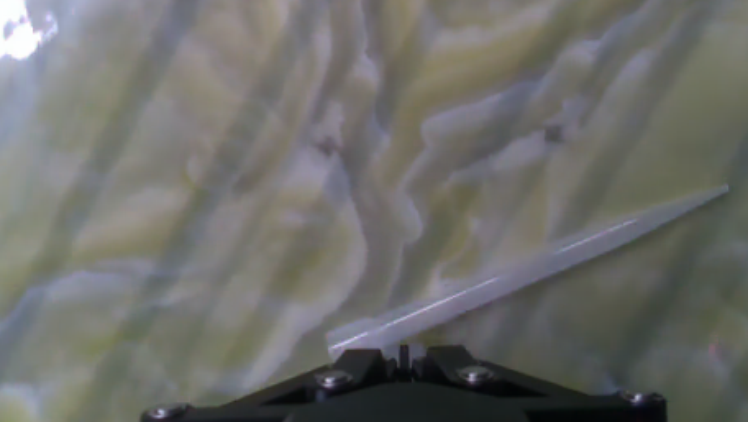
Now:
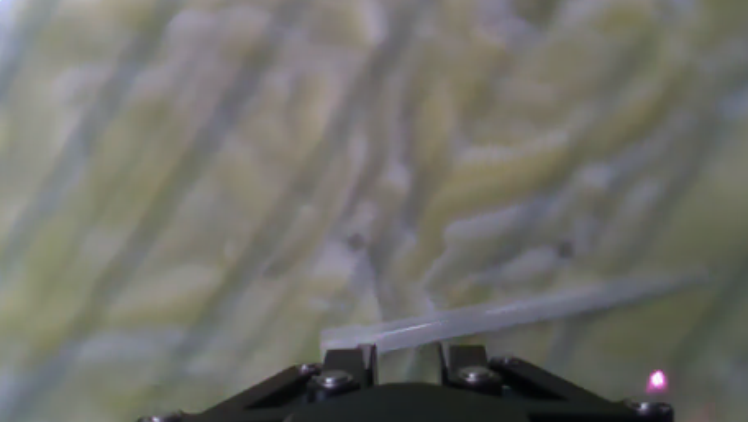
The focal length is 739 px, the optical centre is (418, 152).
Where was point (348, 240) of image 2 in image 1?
[319, 145]
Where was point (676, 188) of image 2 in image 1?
[676, 57]
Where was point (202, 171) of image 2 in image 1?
[158, 81]
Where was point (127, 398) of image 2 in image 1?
[98, 334]
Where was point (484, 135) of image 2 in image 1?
[459, 16]
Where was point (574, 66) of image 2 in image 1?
out of view
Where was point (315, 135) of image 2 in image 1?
[276, 32]
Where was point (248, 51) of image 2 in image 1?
out of view
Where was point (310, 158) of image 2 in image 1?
[273, 58]
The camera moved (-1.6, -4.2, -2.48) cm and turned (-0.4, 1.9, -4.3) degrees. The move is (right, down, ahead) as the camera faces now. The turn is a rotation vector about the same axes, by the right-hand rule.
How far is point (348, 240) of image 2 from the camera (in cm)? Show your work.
Same point in image 1: (319, 145)
Lens distortion: small
Without the rotation = (319, 145) rotated by (0.4, -1.9, 4.3) degrees = (295, 131)
Parallax in y = 131 - 240 = -109 px
Pixels from centre = 131 - 152 = -21 px
Depth = (focal length * move down - pixels from centre * move ahead) / parallax = (739 * (-4.2) - (-21) * (-2.48)) / (-109) = (-3103.8 - 52.08) / (-109) = -3155.88 / (-109) = 29.0 cm
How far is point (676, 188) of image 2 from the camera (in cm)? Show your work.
Same point in image 1: (676, 57)
Lens distortion: small
Without the rotation = (676, 57) rotated by (0.4, -1.9, 4.3) degrees = (656, 71)
Parallax in y = 71 - 188 = -117 px
Pixels from centre = 71 - 152 = -81 px
Depth = (focal length * move down - pixels from centre * move ahead) / parallax = (739 * (-4.2) - (-81) * (-2.48)) / (-117) = (-3103.8 - 200.88) / (-117) = -3304.68 / (-117) = 28.2 cm
